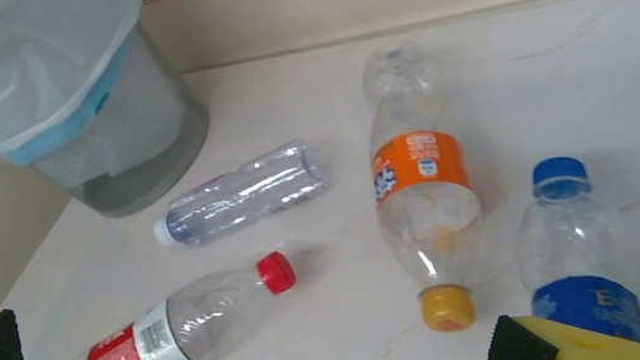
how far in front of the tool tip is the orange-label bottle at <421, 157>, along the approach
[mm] approximately 236 mm
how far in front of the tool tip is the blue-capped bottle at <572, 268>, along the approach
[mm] approximately 131 mm
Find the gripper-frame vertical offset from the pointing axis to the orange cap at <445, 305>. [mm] 133 mm down
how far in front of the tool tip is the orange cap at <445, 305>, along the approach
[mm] approximately 152 mm
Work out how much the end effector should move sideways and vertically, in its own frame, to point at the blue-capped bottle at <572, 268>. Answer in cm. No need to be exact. 17 cm to the right; 9 cm down
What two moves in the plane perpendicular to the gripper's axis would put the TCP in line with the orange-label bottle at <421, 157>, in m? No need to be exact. 0.12 m to the right; 0.08 m down
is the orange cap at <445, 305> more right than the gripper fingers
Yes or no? yes
